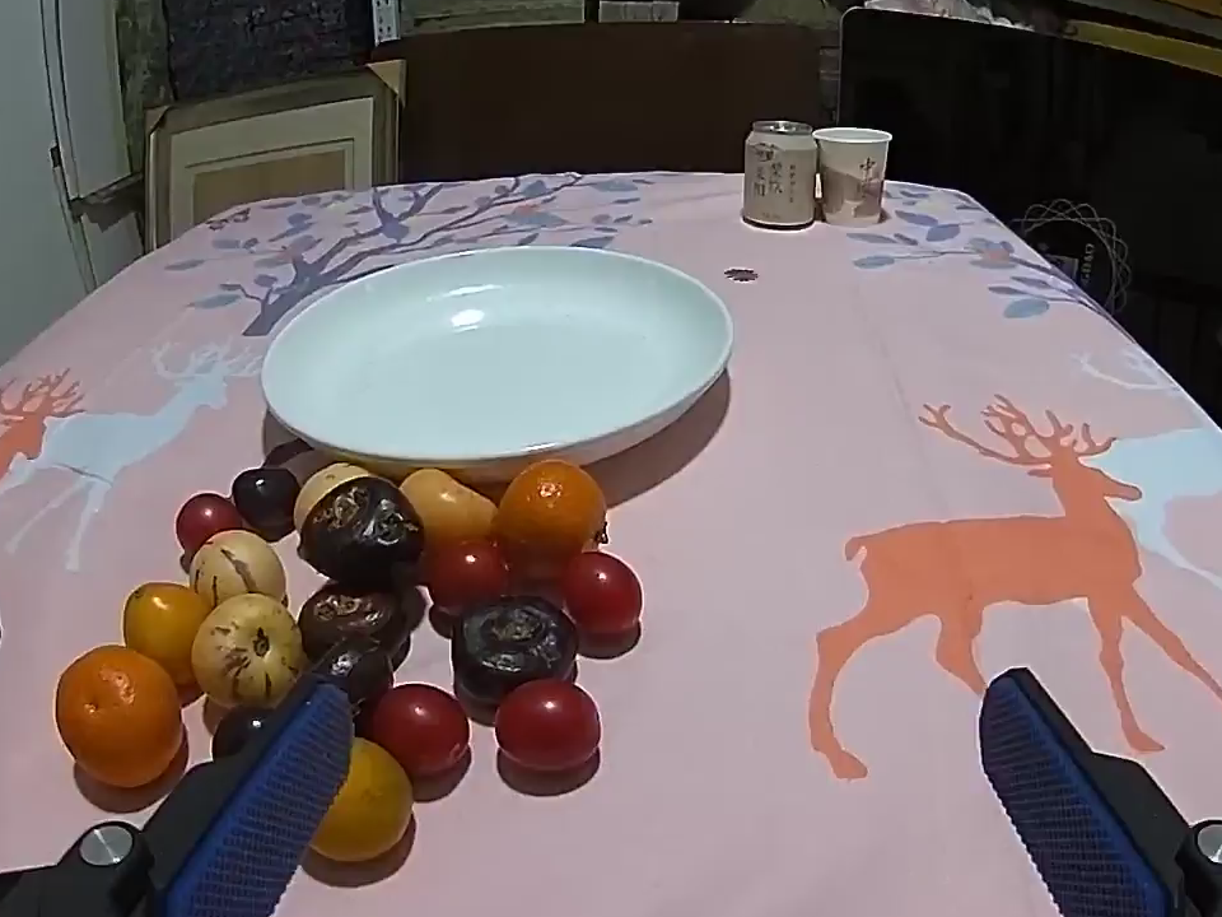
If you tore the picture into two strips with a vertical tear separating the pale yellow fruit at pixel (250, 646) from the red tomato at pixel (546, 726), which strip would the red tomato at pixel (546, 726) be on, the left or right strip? Right.
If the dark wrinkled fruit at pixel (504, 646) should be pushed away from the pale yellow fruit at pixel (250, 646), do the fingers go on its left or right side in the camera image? Left.
